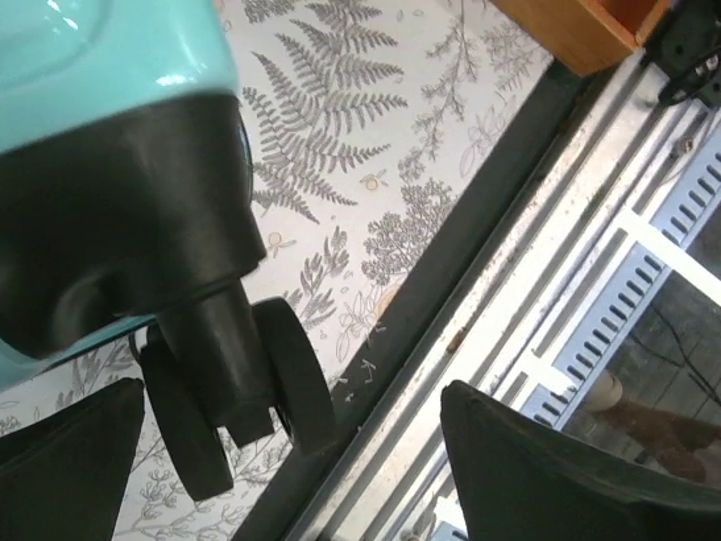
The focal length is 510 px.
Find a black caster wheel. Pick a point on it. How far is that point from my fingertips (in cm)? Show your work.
Where the fingertips would meet: pixel (289, 388), depth ≈ 14.9 cm
Black caster wheel: pixel (306, 409), depth ≈ 15.2 cm
Ahead = object depth − fingertip depth = 15.2 − 14.9 = 0.3 cm
Right of the fingertips ≈ 0.5 cm
Down from the fingertips ≈ 0.7 cm
Straight-line distance = √(ahead² + right² + down²) = √(0.3² + 0.5² + 0.7²) = 0.9 cm
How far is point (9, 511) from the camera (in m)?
0.08
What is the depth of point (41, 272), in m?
0.11
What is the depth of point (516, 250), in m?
0.36
